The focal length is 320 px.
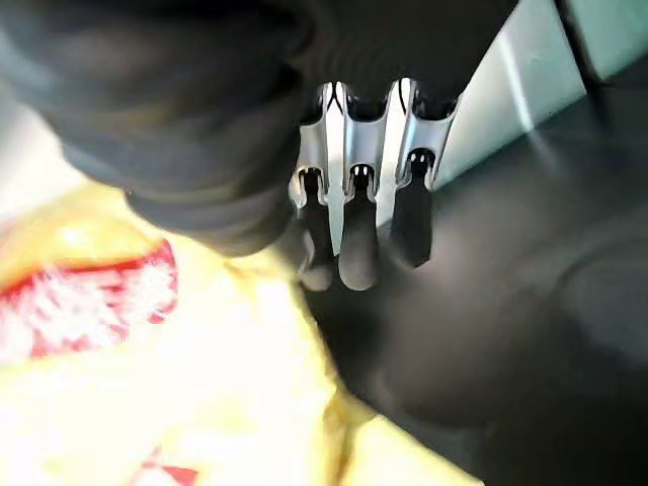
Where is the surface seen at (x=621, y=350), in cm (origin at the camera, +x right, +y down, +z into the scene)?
(9.9, 3.0, 10.1)

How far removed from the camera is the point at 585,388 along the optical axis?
101 millimetres

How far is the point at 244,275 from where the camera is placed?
6.39 inches

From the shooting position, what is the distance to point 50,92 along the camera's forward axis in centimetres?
4.1

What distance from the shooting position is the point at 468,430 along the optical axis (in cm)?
11.5

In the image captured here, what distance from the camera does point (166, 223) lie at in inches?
2.86

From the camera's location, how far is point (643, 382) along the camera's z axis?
0.304 feet

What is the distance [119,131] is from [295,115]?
0.103 ft

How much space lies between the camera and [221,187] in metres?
0.064

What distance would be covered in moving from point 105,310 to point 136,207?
15.7cm

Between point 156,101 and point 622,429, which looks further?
point 622,429

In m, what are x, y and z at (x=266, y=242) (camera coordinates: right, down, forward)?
(-0.013, -0.005, 0.095)

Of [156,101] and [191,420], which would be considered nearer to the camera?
[156,101]

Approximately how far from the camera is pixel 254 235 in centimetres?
8.7

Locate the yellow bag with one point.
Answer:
(153, 375)

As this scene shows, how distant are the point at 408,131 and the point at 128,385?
0.183 m

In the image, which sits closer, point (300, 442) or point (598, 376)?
point (598, 376)

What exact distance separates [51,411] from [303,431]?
0.145 meters
